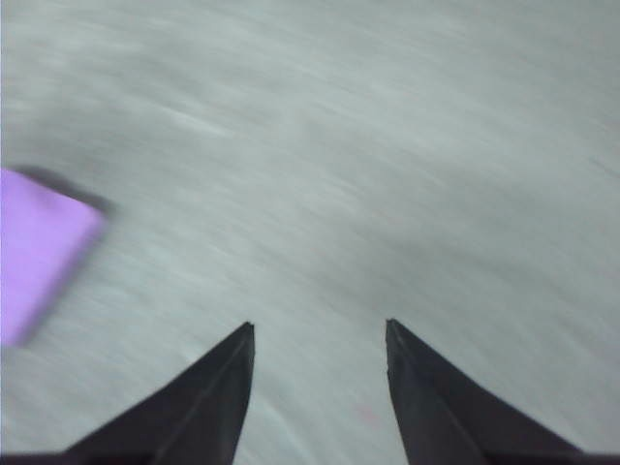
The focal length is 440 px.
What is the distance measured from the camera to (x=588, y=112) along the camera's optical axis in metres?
0.360

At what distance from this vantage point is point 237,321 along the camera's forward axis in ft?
1.060

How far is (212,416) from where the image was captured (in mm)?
87

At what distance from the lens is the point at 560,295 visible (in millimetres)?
312

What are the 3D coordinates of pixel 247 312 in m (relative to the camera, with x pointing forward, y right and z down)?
(0.325, -0.053, 0.060)

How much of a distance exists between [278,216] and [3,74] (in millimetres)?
315

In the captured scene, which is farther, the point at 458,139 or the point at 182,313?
the point at 458,139

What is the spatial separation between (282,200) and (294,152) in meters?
0.044

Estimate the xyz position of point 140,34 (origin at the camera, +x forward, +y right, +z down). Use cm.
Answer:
(42.6, -17.1, -19.0)

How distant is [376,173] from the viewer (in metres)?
0.356

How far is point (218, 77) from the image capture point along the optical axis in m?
0.400

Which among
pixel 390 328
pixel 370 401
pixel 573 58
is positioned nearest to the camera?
pixel 390 328

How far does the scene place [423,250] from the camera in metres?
0.331

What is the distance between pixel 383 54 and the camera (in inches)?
15.57

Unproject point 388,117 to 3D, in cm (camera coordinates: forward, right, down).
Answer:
(37.3, 6.0, -9.7)

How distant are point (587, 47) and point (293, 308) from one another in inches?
13.28

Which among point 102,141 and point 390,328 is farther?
point 102,141

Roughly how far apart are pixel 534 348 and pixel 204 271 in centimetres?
24.3

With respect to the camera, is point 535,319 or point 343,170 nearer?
point 535,319

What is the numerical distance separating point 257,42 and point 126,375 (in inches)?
12.08

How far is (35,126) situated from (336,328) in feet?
1.069

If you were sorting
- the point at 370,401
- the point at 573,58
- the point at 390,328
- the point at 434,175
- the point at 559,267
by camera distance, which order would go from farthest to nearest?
the point at 573,58 → the point at 434,175 → the point at 559,267 → the point at 370,401 → the point at 390,328

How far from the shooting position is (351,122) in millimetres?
374
